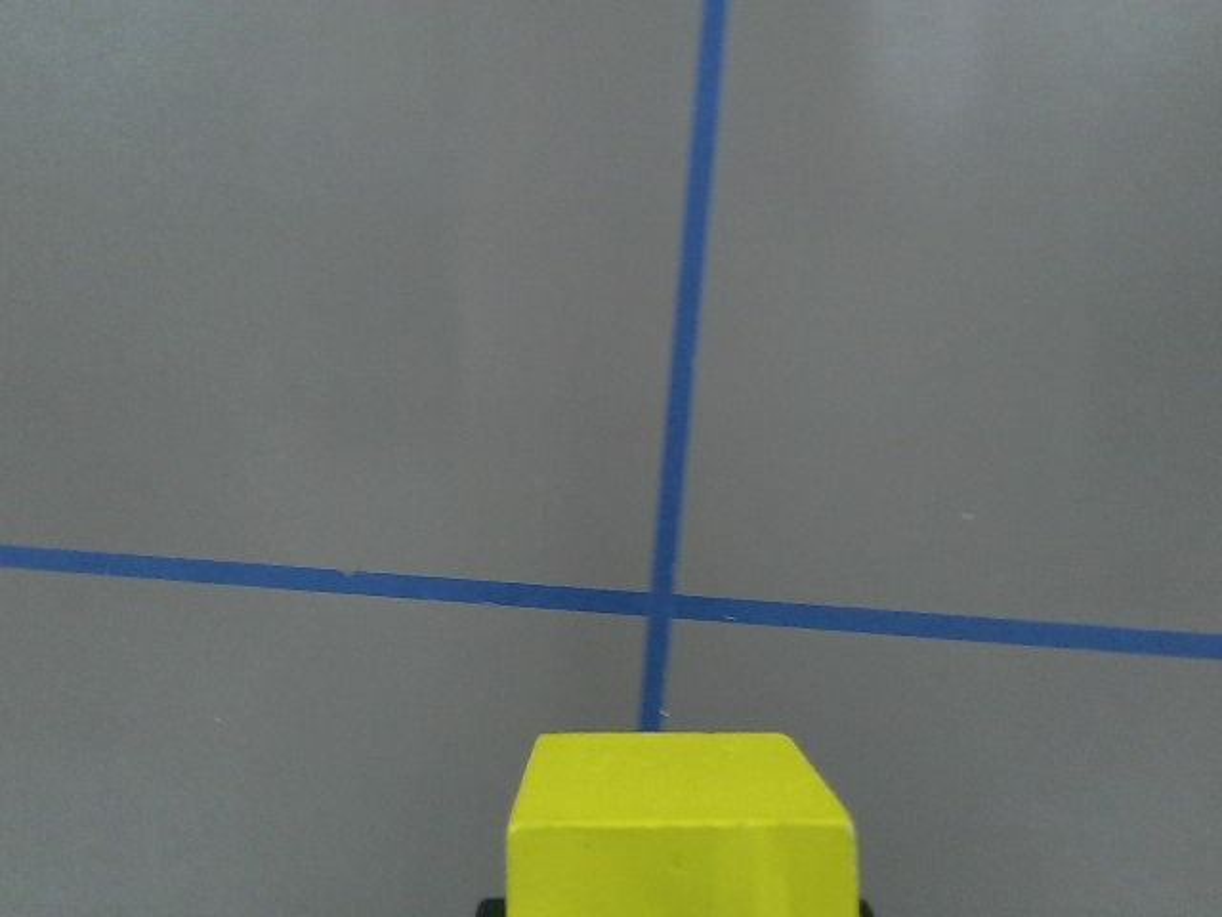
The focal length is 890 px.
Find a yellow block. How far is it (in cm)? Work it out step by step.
Position in the image: (631, 822)
Edges: (510, 825), (850, 825)
Size in pixels = 850 - 510 = 340 px
Real size ≈ 5.1 cm
Distance = focal length × real size / size in pixels = 890 × 5.1 / 340 = 13.3 cm
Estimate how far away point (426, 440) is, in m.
0.381
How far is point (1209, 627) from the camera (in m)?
0.353
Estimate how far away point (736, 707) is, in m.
0.371
